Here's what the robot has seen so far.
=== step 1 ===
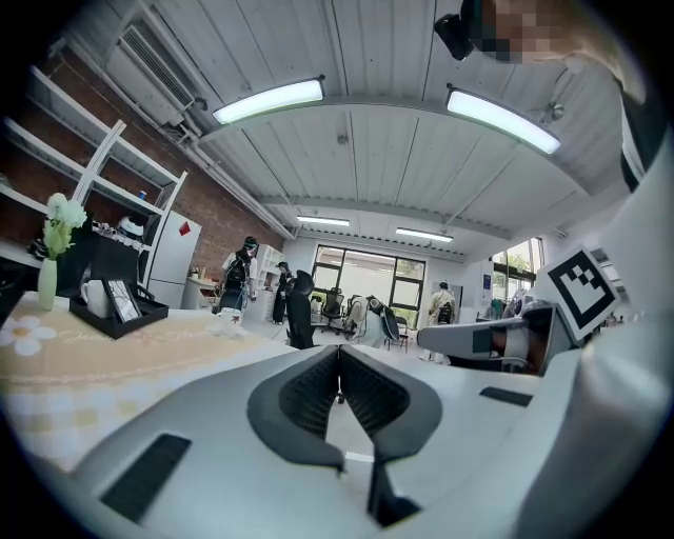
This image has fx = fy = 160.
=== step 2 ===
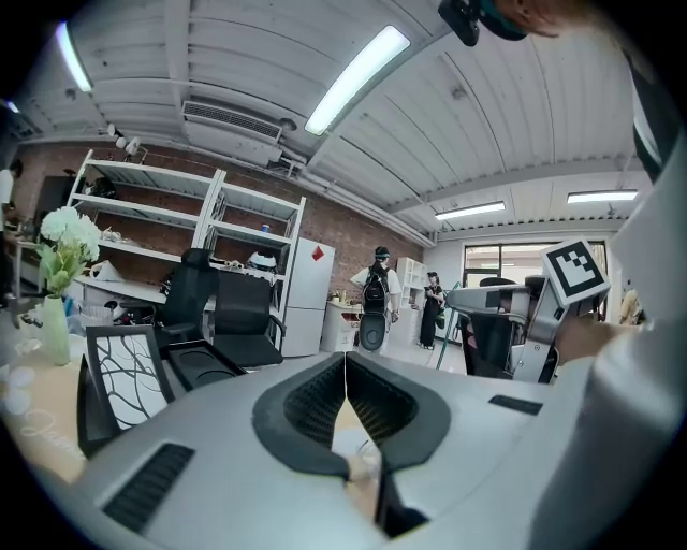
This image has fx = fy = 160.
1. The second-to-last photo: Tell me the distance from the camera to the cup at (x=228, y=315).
1.6 feet
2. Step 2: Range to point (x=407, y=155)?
5.9 feet
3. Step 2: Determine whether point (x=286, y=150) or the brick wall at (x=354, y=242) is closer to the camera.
point (x=286, y=150)
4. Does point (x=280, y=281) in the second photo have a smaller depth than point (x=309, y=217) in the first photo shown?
yes
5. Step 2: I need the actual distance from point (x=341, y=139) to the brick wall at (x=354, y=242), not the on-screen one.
5.7 feet
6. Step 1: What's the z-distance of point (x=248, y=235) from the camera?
11.3 feet
